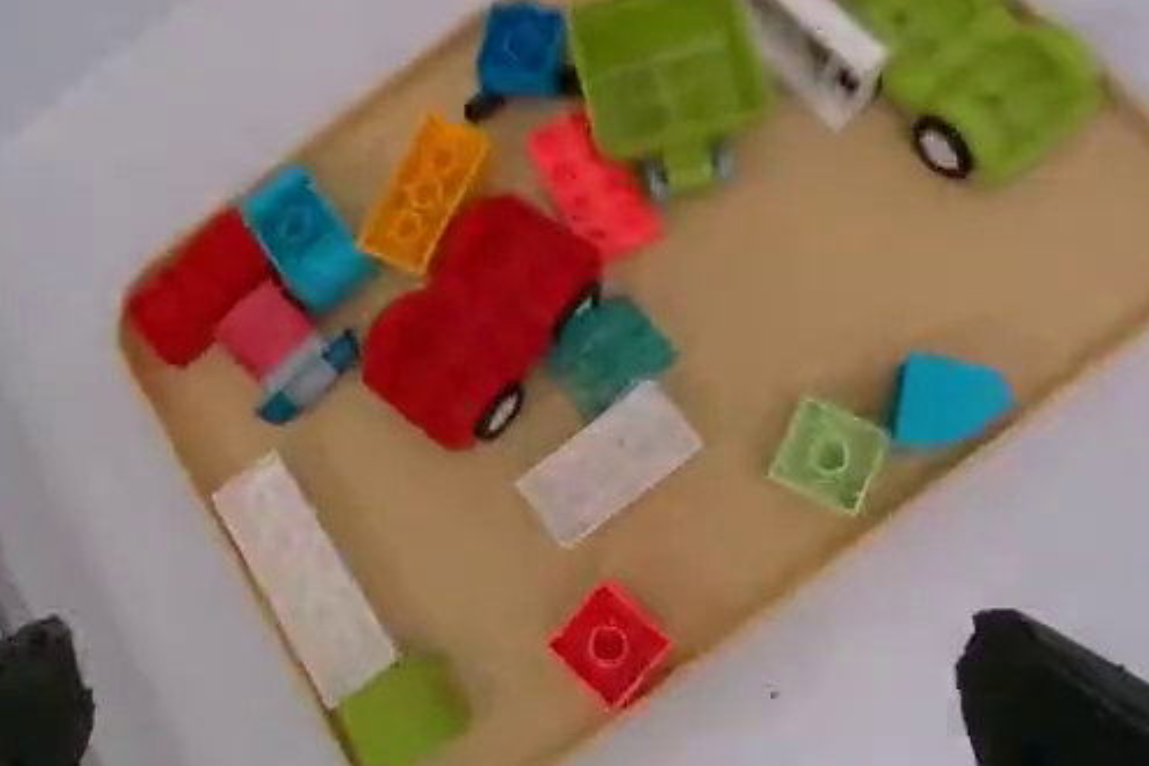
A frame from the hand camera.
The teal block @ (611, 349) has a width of 4.2 cm.
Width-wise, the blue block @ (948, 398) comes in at 3.7 cm.
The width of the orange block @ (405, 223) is 3.1 cm.
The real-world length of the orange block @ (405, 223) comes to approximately 6.4 cm.
